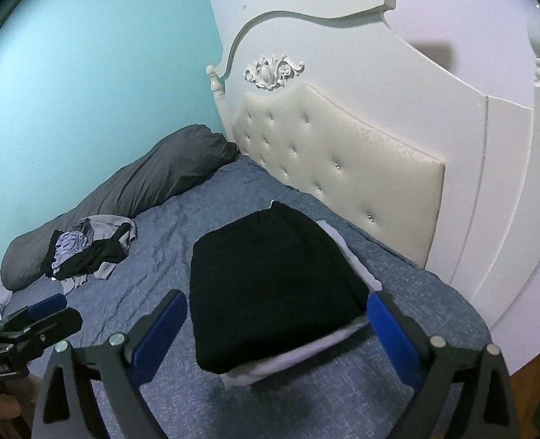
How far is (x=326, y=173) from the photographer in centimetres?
55.0

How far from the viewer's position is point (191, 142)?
1005 mm

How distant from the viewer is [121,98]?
94.9 cm

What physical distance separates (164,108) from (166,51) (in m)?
0.36

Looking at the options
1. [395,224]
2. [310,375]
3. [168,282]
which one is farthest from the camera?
[168,282]

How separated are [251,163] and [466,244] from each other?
0.89m

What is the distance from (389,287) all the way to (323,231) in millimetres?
159

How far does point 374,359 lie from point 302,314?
0.16 meters

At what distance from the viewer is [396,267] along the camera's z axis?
366 mm

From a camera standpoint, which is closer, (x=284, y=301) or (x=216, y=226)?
(x=284, y=301)

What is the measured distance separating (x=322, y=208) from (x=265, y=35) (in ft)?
1.71

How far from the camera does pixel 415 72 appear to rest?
0.718ft

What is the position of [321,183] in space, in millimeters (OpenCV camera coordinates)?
(138, -98, 596)

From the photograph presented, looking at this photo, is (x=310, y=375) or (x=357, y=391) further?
(x=310, y=375)

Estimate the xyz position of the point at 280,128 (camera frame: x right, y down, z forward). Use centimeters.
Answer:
(3.2, -27.5, 64.8)

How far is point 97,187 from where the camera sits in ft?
3.53

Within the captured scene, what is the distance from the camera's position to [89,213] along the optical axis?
0.92 metres

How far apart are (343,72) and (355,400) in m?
0.54

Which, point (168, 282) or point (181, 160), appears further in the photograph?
point (181, 160)

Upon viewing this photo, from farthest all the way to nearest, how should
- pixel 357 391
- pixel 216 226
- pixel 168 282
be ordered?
1. pixel 216 226
2. pixel 168 282
3. pixel 357 391

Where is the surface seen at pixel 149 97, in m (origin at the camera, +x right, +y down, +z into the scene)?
(-0.693, -0.703, 1.025)

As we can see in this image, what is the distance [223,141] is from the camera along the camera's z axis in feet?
3.44

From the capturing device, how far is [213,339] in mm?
232
